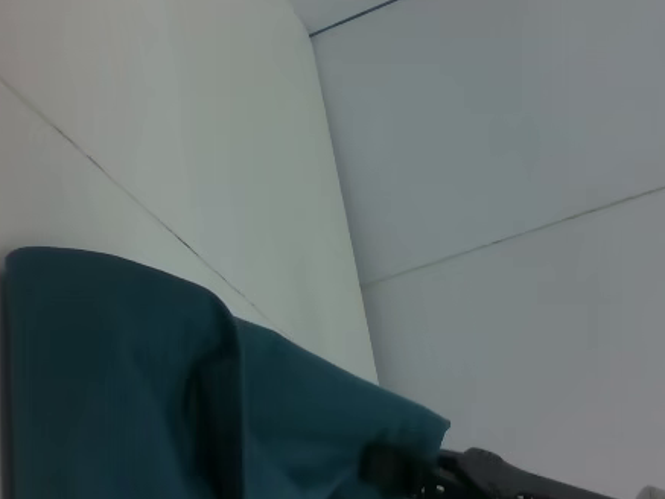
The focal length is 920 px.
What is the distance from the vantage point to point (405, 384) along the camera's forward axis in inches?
41.14

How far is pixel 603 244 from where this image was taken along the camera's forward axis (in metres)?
1.024

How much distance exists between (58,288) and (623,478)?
2.237 ft

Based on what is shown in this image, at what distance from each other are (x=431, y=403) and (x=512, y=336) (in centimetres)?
11.4

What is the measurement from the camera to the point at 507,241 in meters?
1.066

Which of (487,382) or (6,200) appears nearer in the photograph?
(6,200)

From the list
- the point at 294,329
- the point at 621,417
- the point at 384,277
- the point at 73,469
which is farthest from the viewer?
the point at 384,277

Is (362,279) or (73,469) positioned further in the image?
(362,279)

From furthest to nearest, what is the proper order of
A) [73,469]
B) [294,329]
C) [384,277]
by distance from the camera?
[384,277] > [294,329] > [73,469]

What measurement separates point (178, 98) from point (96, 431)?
0.368 metres

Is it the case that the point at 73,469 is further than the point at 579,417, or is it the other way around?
the point at 579,417

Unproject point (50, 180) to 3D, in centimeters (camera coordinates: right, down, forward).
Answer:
(-14.9, -3.7, 48.5)

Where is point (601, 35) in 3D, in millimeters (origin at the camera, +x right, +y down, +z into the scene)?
(315, -251, 1121)

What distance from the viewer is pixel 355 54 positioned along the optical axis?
49.18 inches

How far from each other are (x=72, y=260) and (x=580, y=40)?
850 millimetres

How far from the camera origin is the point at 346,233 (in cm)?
113.1

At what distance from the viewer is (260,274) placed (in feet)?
2.510

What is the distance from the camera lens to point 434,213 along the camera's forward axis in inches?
43.87

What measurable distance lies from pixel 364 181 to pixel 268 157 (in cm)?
28.1

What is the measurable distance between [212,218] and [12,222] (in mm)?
269

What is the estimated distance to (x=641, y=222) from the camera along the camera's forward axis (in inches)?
40.03

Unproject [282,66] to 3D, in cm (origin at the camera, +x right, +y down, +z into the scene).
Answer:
(-5.9, -21.4, 108.1)

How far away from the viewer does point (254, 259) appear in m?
0.765
